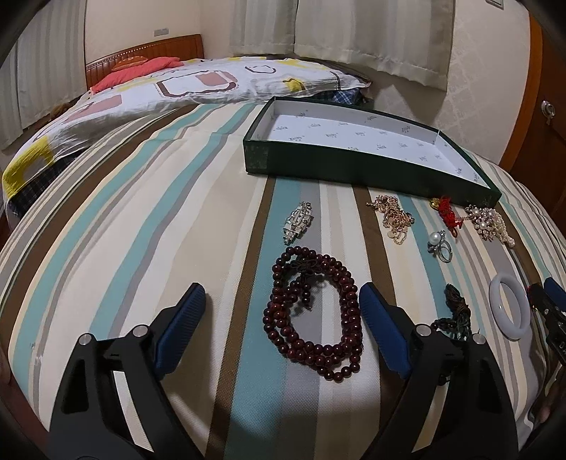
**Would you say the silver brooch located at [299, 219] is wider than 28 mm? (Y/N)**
N

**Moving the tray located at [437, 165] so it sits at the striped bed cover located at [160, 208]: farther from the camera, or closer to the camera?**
Closer

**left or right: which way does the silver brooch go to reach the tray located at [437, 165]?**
Right

